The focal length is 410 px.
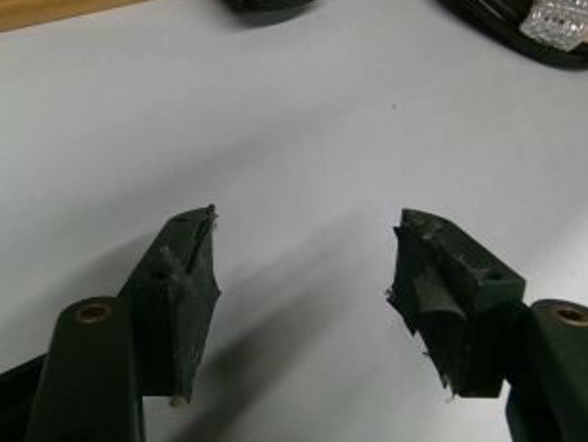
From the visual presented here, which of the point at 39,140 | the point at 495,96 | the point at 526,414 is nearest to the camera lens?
the point at 526,414

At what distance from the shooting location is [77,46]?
0.14m

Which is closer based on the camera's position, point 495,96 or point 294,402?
point 294,402

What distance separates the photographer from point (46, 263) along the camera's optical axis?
109 millimetres

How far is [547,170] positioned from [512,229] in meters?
0.04

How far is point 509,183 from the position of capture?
182 millimetres

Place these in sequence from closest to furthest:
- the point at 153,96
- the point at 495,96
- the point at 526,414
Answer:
the point at 526,414, the point at 153,96, the point at 495,96

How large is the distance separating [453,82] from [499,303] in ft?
0.52

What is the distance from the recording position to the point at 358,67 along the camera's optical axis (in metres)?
0.18

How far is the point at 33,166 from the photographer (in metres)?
0.12

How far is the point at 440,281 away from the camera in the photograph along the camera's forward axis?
0.271 ft

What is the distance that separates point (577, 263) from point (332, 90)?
0.403 ft

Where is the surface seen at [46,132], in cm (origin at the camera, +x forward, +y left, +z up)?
(12.5, 7.8, 2.8)

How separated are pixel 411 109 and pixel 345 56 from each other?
0.04 meters

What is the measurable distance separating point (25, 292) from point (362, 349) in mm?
96

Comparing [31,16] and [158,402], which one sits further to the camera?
[31,16]

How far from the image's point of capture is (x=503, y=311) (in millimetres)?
73

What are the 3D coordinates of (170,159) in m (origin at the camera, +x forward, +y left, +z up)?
(0.135, 0.041, 0.021)

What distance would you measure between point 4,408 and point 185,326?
2.9 cm

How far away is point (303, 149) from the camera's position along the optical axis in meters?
0.15

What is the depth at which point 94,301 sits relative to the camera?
6.8cm

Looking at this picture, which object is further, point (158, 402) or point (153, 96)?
point (153, 96)

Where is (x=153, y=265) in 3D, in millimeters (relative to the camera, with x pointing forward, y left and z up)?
(74, 26, -8)
